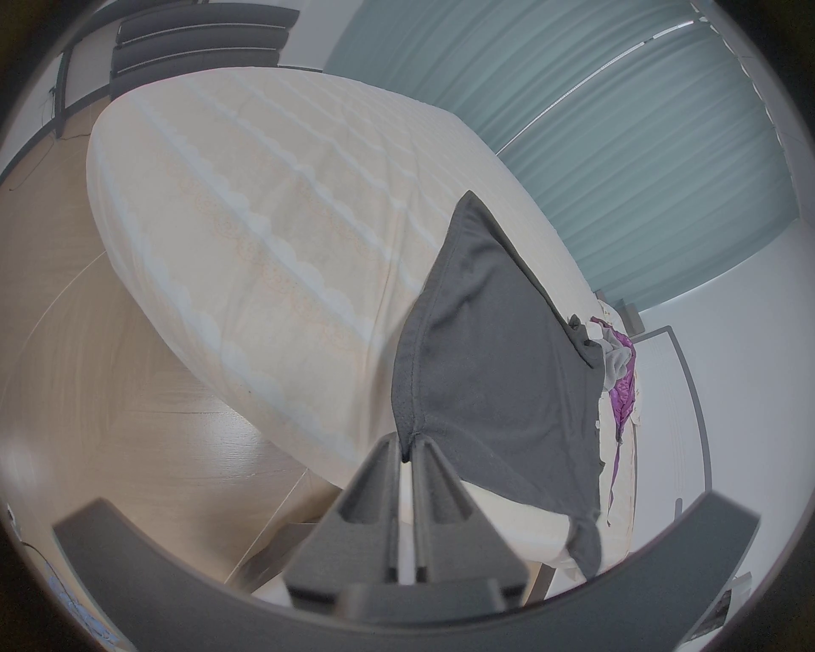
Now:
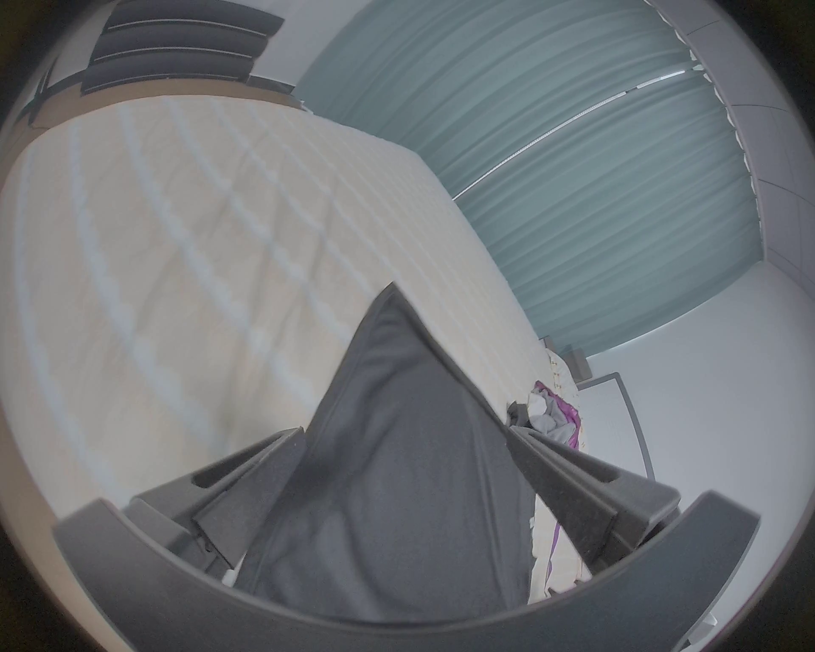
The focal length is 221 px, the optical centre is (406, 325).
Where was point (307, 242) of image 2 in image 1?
[406, 160]
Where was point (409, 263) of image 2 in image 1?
[475, 189]
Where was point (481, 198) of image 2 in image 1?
[522, 152]
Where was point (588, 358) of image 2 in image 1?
[641, 313]
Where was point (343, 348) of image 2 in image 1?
[447, 224]
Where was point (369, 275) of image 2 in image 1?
[451, 188]
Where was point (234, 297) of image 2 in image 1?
[375, 177]
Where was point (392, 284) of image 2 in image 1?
[470, 194]
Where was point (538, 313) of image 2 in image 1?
[589, 265]
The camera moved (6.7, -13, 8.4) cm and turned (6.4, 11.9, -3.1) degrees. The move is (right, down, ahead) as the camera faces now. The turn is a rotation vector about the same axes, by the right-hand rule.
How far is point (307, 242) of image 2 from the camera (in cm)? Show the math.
Same point in image 1: (406, 160)
Lens distortion: too large to triangulate
Depth by eye ≈ 23.8 cm
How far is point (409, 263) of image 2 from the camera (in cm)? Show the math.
Same point in image 1: (475, 189)
Lens distortion: too large to triangulate
Depth by eye ≈ 40.2 cm
